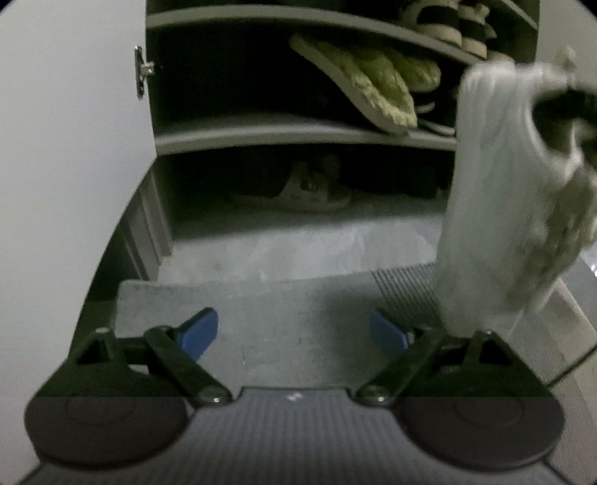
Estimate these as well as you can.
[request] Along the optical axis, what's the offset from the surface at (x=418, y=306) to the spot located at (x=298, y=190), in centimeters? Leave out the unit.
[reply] 15.0
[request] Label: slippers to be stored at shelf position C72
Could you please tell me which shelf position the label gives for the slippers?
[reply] The label gives shelf position C72 for the slippers.
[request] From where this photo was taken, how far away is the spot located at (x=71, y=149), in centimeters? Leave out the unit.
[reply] 12.7
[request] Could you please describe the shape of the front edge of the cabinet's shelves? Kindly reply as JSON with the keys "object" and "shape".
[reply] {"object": "front edge of the shelves", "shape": "curved"}
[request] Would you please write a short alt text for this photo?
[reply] A gripper's view of an open cabinet with footwear on its shelves and a pale, blurry object on the right.
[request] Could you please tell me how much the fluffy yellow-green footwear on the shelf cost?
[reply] Sorry, the photo can't show its price.
